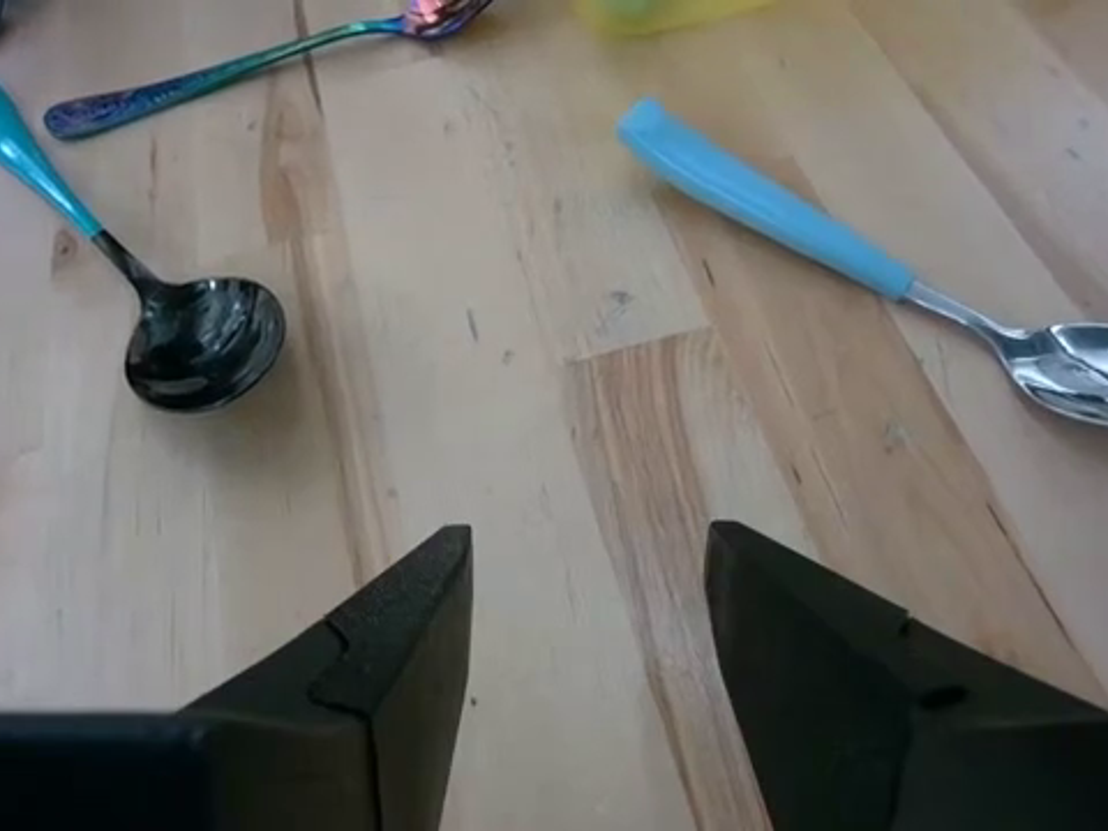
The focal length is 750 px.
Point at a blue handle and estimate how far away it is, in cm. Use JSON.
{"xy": [672, 148], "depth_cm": 20.2}
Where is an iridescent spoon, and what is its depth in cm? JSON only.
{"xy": [84, 116], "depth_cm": 24.6}
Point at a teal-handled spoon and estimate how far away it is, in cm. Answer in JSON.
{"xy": [211, 324], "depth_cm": 18.4}
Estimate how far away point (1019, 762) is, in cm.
4.7
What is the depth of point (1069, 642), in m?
0.150
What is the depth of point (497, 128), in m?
0.231
